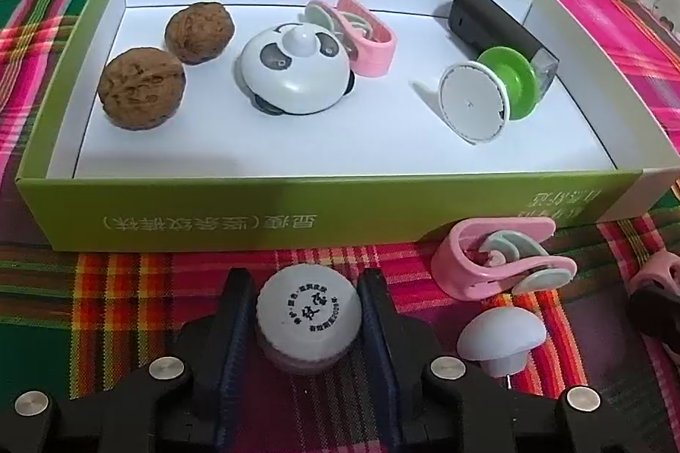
If a flash went off at the camera, which object would its light reach last, the white cap at <306, 308> or the green spool? -> The green spool.
If the camera had to face the green spool squarely, which way would it rotate, left or right? -> Right.
Does reaching the white cap at <306, 308> with the camera take a longer move than reaching the pink clip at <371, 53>? -> No.
Looking from the bottom of the picture upward, is the white cap at <306, 308> seen later than the green spool? -> No.
If a vertical line swept across the image from right to left, which would it hit last: the white cap at <306, 308> or the green spool? -> The white cap.
